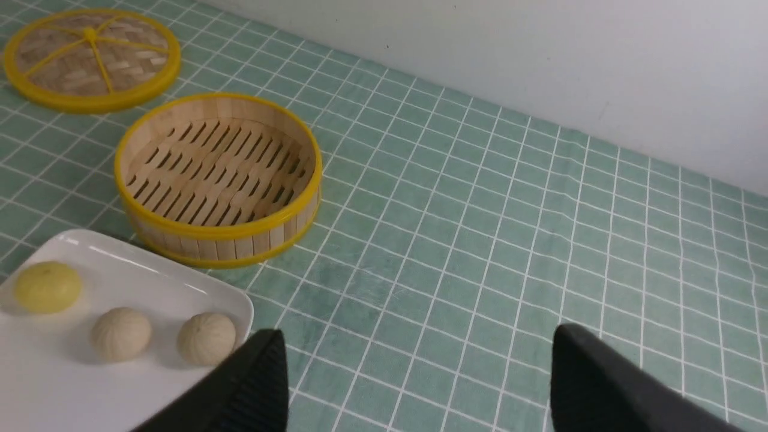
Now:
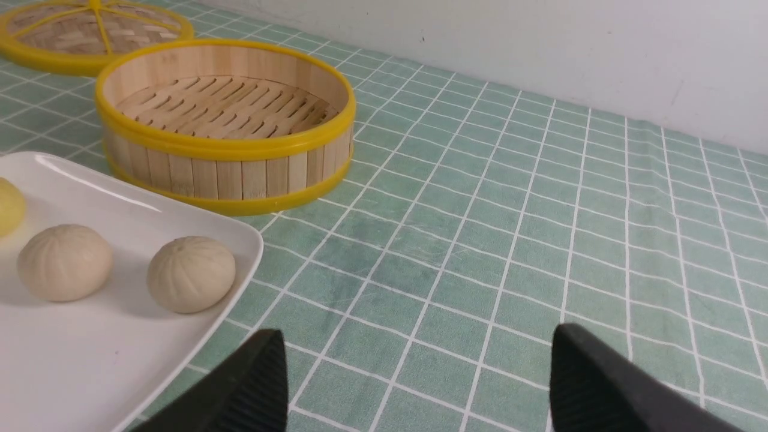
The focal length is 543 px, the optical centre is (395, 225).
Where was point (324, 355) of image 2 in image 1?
[298, 390]
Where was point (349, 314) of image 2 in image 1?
[315, 355]
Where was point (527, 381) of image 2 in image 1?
[432, 402]
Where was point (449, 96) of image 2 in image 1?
[408, 111]
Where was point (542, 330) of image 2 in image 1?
[448, 360]
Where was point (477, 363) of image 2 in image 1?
[400, 390]
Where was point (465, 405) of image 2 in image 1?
[389, 422]
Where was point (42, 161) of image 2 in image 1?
[83, 235]
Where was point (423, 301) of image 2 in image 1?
[368, 340]
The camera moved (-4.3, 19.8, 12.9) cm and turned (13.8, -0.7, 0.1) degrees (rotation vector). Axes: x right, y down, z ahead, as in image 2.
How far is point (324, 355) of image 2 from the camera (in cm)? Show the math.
Same point in image 1: (298, 390)
Lens distortion: small
Corrected for the turn = (298, 390) rotated by (-13.8, 0.7, -0.1) degrees = (295, 547)
Parallax in y = 547 - 355 = 192 px
Pixels from centre = 547 - 225 = 322 px
Depth = (focal length * move down - pixels from centre * move ahead) / parallax = (543 * 19.8 - 322 * 12.9) / 192 = (10751.4 - 4153.8) / 192 = 6597.6 / 192 = 34.4 cm
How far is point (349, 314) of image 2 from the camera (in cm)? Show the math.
Same point in image 1: (315, 355)
Lens distortion: small
Corrected for the turn = (315, 355) rotated by (-13.8, 0.7, -0.1) degrees = (315, 505)
Parallax in y = 505 - 314 = 191 px
Pixels from centre = 505 - 225 = 280 px
Depth = (focal length * move down - pixels from centre * move ahead) / parallax = (543 * 19.8 - 280 * 12.9) / 191 = (10751.4 - 3612) / 191 = 7139.4 / 191 = 37.4 cm
